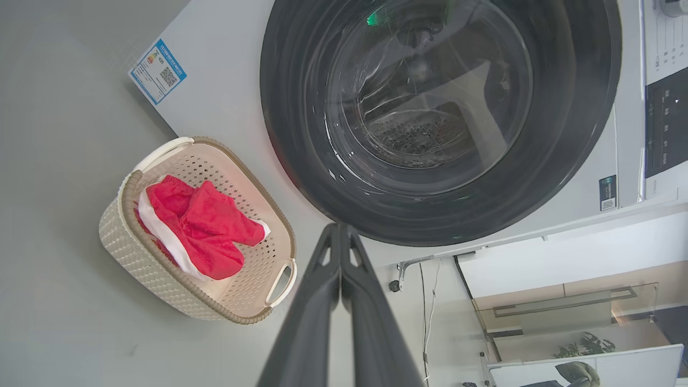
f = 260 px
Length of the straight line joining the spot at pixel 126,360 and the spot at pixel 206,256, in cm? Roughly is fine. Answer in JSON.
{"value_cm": 17}
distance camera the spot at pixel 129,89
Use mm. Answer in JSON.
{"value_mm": 478}
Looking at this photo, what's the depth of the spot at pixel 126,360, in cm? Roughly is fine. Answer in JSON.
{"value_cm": 36}
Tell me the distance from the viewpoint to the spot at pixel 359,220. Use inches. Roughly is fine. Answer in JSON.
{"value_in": 18}
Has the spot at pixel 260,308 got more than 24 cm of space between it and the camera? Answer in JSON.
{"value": true}
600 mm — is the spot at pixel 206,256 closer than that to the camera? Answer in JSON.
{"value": true}
